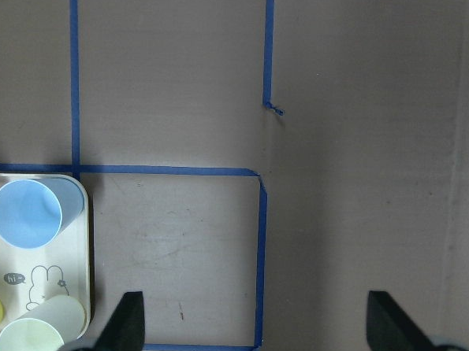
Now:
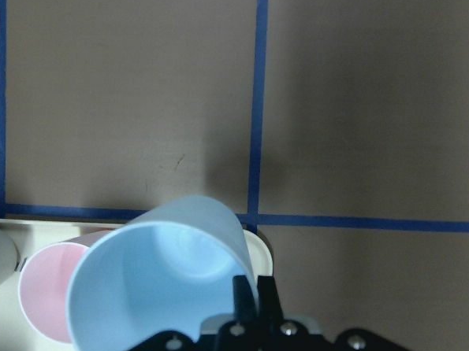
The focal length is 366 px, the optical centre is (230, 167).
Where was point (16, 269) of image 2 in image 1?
out of view
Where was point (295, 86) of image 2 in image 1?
[101, 72]
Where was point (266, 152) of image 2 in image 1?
[82, 120]
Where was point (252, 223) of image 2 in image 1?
[76, 171]
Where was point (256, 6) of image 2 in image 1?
[70, 14]
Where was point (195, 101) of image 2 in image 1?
[29, 84]
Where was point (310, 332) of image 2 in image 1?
on the gripper
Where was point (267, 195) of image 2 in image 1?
[85, 151]
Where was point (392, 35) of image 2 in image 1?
[167, 34]
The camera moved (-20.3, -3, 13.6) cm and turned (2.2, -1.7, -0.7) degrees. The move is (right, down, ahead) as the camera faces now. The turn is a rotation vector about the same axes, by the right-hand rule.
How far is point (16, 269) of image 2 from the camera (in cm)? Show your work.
Match in image 1: out of view, so can't triangulate
Depth ≈ 34.3 cm
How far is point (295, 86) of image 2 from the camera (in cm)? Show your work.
Match in image 1: (101, 72)
Lens distortion: small
Without the rotation = (101, 72) rotated by (-2.2, 1.7, 0.7) degrees = (115, 86)
Disparity in x = 115 − 295 = -180 px
Pixels from centre = 115 − 230 = -115 px
Depth = (focal length × move right − pixels from centre × move ahead) / disparity = (366 × (-20.3) − (-115) × 13.6) / (-180) = (-7429.8 − (-1564)) / (-180) = -5865.8 / (-180) = 32.6 cm
